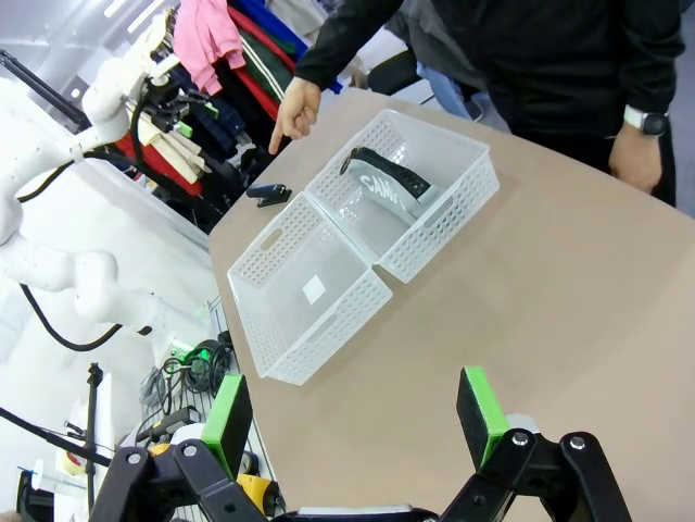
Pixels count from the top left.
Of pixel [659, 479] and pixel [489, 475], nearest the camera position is pixel [489, 475].
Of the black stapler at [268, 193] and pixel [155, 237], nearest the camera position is the black stapler at [268, 193].
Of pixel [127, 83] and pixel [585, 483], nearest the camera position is pixel [585, 483].
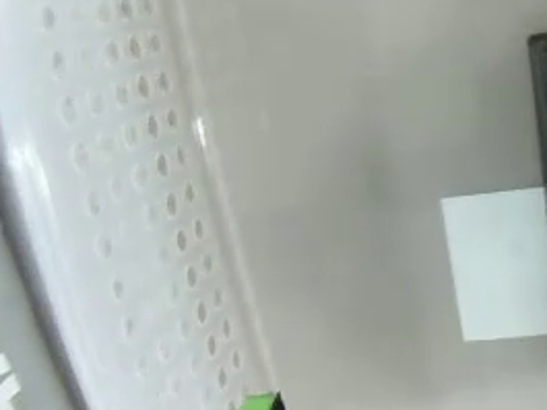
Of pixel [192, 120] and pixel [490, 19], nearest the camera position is pixel [490, 19].
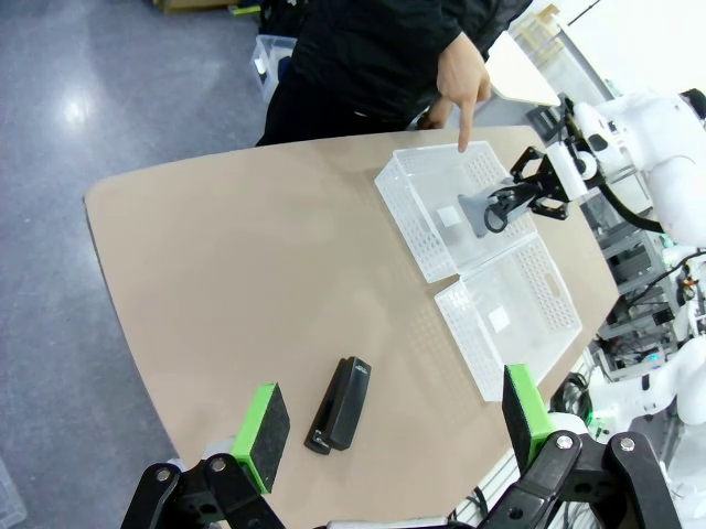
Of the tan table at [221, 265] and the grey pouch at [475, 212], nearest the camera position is the tan table.
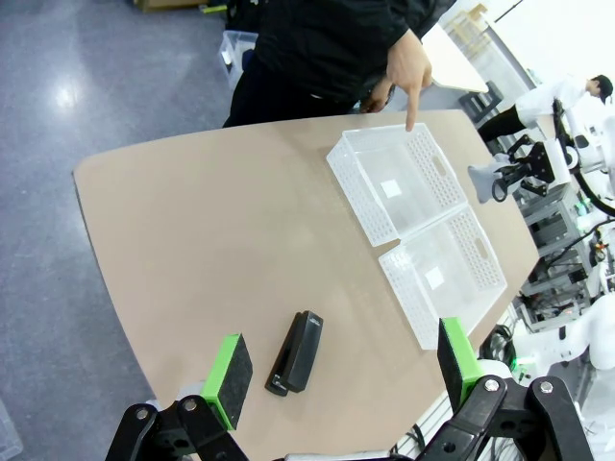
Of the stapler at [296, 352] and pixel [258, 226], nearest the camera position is the stapler at [296, 352].
